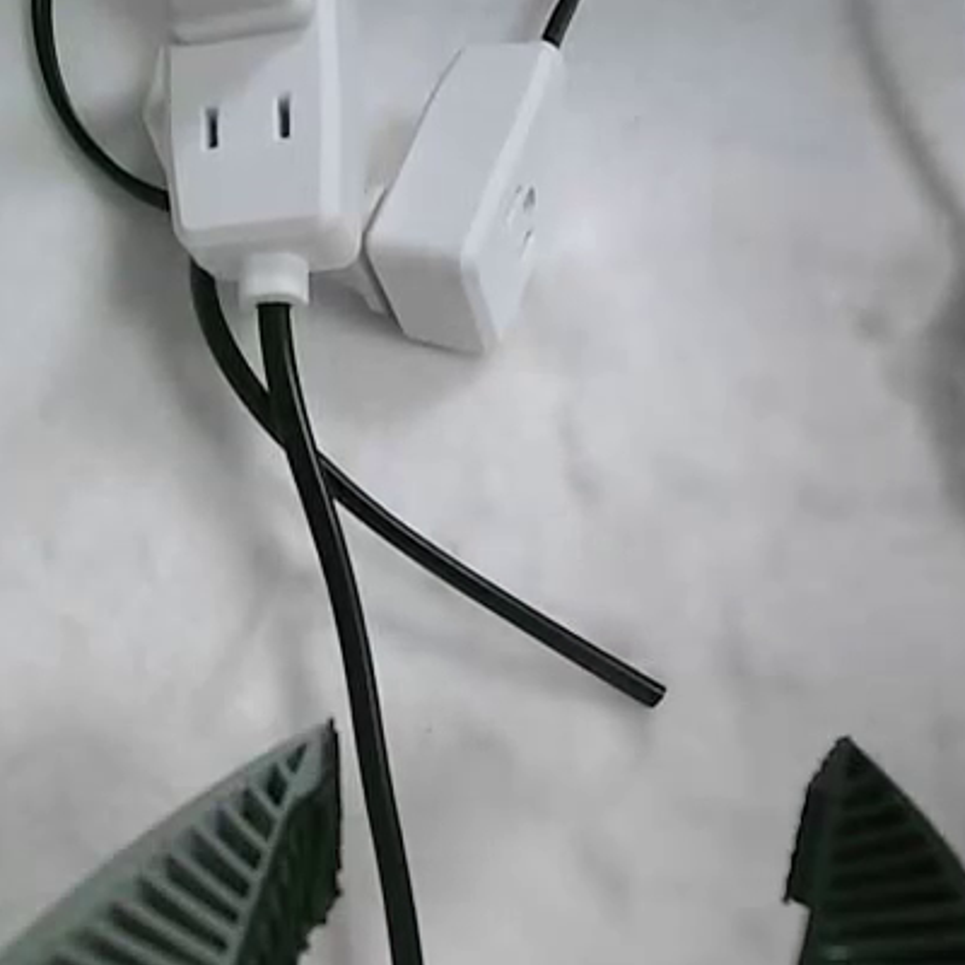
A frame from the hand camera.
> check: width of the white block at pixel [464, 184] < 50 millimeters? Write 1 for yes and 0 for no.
1
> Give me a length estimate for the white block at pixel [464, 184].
Approx. 49 millimeters.
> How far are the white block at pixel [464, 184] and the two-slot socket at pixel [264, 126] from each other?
Approx. 32 millimeters.
